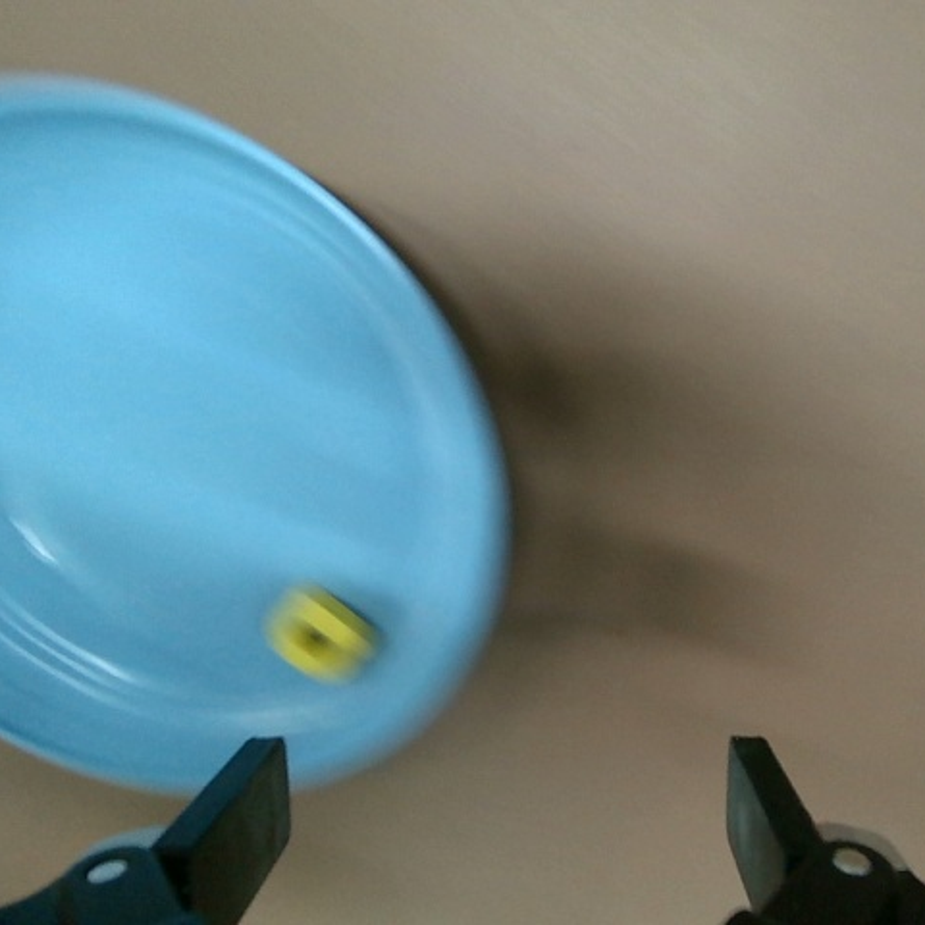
Is the blue plate located at [145, 384] beyond where the jaws end up after a 9 centimetres advance along their pointing direction? Yes or no?
No
How far apart sideways are the gripper tips and the blue plate located at [145, 384], and in what direction? Round it. Answer in a sentence.
The left-right offset of the blue plate located at [145, 384] with respect to the end effector is 10 centimetres left.
vertical offset, wrist-cam image, gripper line to the blue plate located at [145, 384]
Round it. Answer in a sentence.
Aligning the fingers with the blue plate located at [145, 384], as seen in the wrist camera, takes a vertical move of 8 centimetres up.
